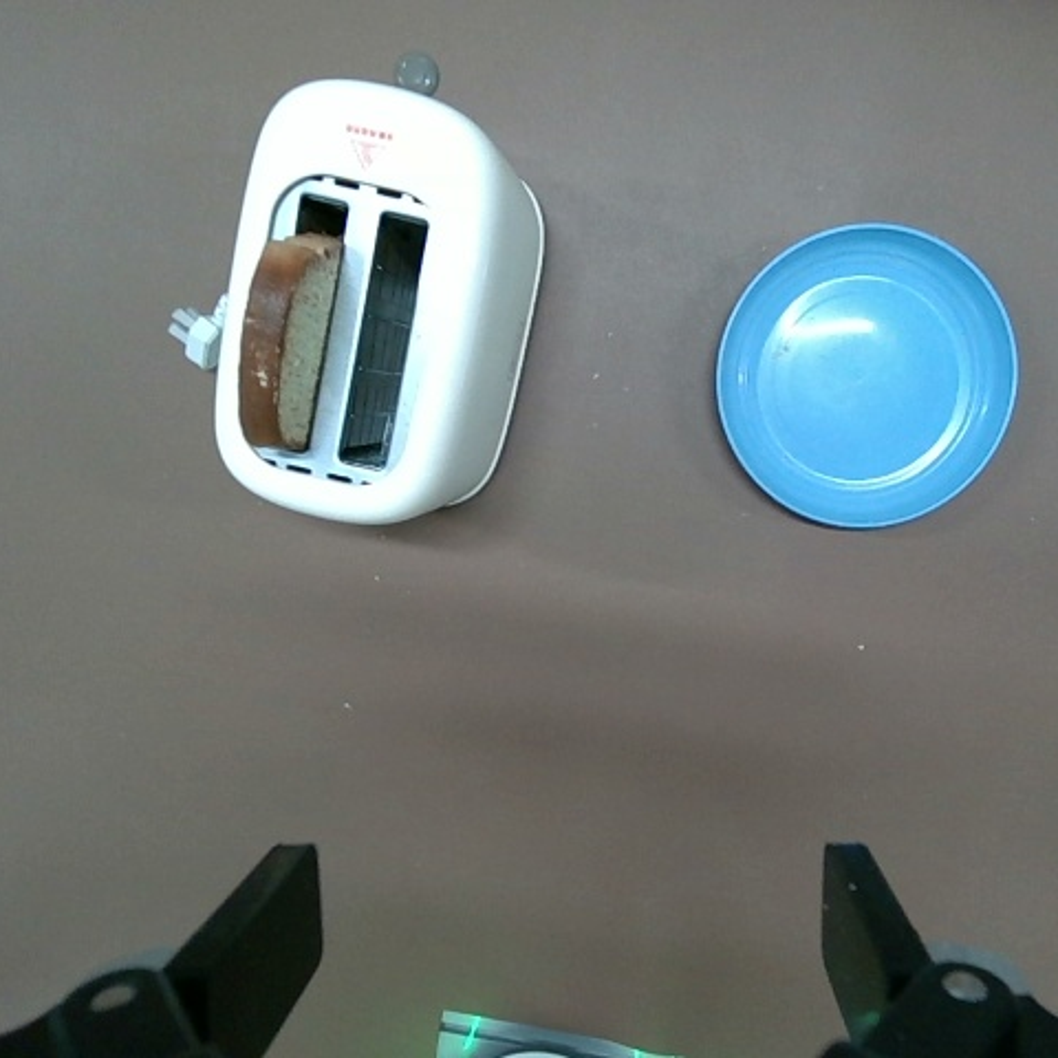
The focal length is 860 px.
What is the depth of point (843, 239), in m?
0.552
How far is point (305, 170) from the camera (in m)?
0.419
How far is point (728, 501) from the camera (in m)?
0.601
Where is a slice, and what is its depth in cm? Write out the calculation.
Position in the image: (296, 276)
Endpoints: (265, 445), (302, 235)
Size in pixels = √((302 - 265)² + (445 - 235)²) = 213 px
True size ≈ 10.2 cm
Depth = focal length · true size / size in pixels = 860 · 10.2 / 213 = 41.2 cm
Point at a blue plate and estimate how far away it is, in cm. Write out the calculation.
Position in the image: (869, 353)
Endpoints: (867, 225), (867, 527)
Size in pixels = 527 - 225 = 302 px
True size ≈ 19.7 cm
Depth = focal length · true size / size in pixels = 860 · 19.7 / 302 = 56.1 cm
